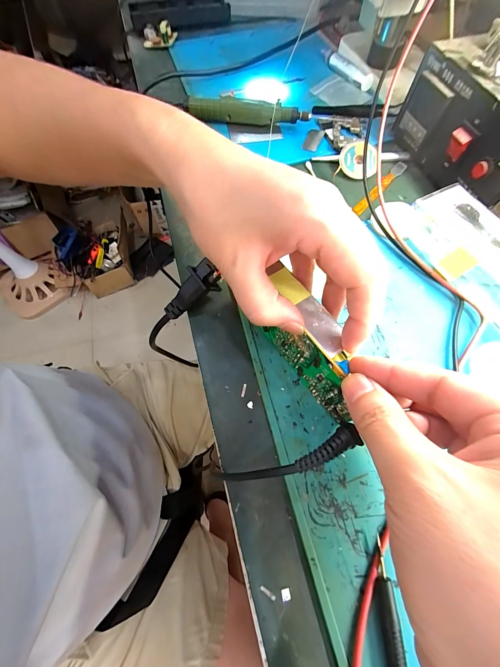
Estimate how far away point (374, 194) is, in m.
0.285
